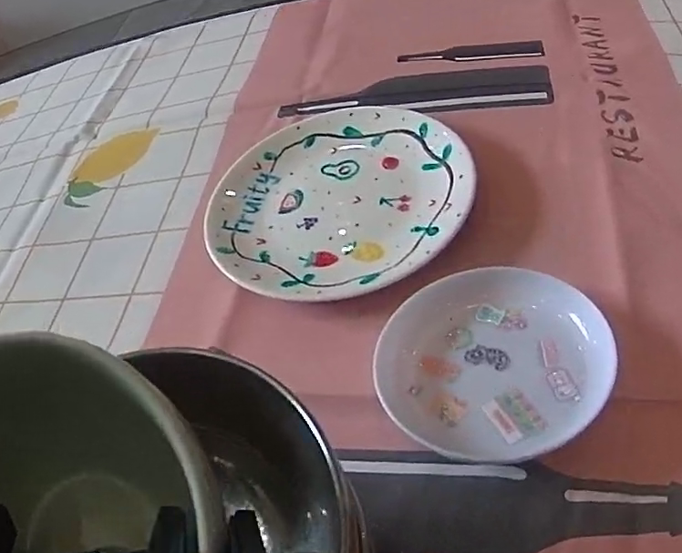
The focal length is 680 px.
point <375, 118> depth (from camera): 40 cm
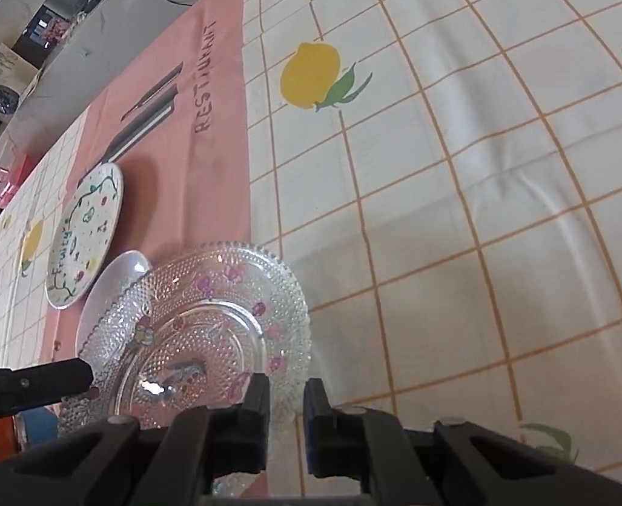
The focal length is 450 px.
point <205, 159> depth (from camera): 32 cm
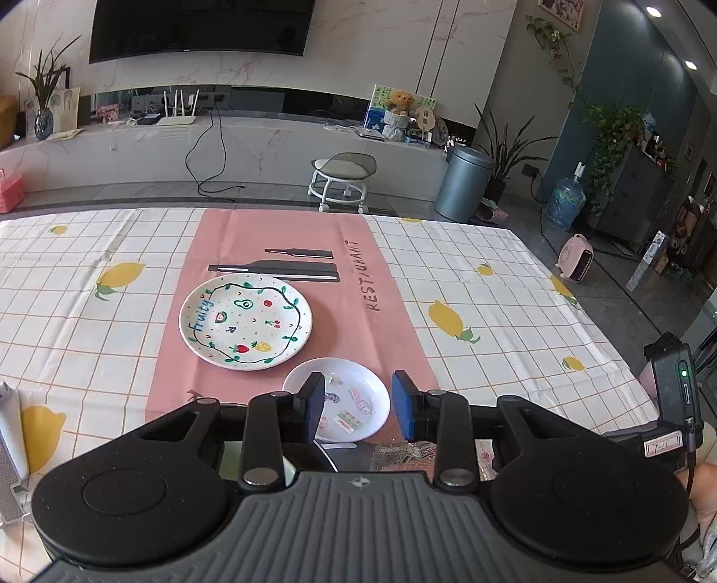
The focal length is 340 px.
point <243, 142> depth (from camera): 145 cm
